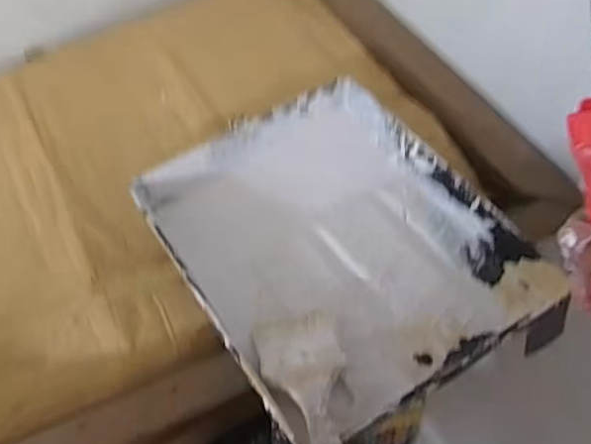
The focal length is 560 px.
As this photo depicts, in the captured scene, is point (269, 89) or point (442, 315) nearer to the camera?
point (442, 315)

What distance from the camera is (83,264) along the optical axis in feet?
1.98

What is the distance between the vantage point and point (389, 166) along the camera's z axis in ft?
2.14

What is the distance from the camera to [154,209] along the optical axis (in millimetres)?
617

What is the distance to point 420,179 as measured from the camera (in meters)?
0.63

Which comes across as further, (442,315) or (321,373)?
(442,315)

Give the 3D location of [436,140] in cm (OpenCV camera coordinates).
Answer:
(17.0, -9.9, 69.5)

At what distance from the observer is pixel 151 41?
0.80m

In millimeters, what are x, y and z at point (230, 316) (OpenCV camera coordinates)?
(-65, 93, 548)

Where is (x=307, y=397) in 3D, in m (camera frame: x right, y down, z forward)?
(0.009, 0.141, 0.452)

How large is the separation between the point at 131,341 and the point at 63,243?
0.15 meters

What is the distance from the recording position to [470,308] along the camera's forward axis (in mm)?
542

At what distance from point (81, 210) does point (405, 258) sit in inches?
14.72

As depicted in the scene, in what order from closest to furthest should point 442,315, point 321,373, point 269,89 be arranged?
point 321,373
point 442,315
point 269,89

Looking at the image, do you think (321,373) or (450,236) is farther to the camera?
(450,236)

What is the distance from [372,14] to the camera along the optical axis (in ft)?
2.58

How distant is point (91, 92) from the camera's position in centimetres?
74.6

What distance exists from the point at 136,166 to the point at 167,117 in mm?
85

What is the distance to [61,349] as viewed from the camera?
0.55 meters

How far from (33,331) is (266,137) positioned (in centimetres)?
33.0

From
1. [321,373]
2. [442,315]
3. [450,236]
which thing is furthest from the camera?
[450,236]

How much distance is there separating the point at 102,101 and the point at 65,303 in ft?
0.97

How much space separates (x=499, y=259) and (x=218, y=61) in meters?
0.45
